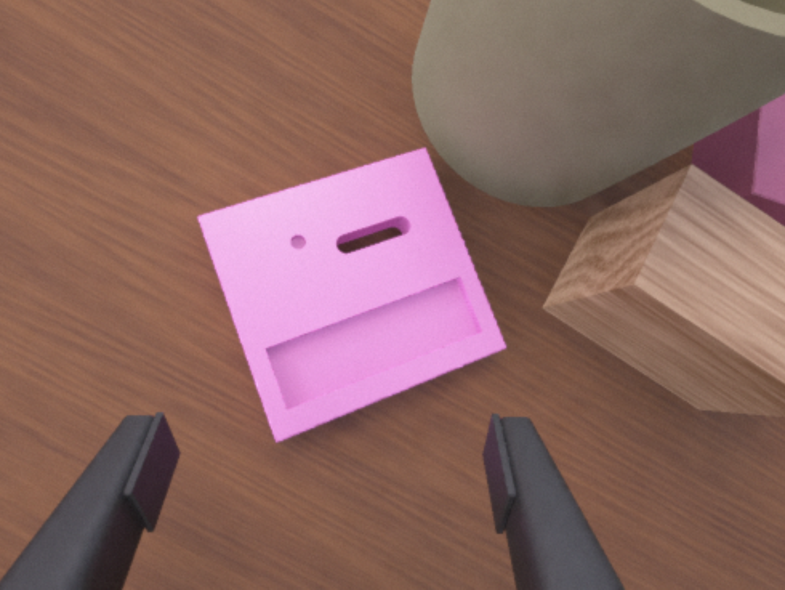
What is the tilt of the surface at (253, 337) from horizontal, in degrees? 0°.
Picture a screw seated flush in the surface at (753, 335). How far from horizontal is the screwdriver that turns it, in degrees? 90°.
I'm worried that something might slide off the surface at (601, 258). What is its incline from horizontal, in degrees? 90°.
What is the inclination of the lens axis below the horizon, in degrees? 76°.
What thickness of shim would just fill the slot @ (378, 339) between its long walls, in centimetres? 2 cm.
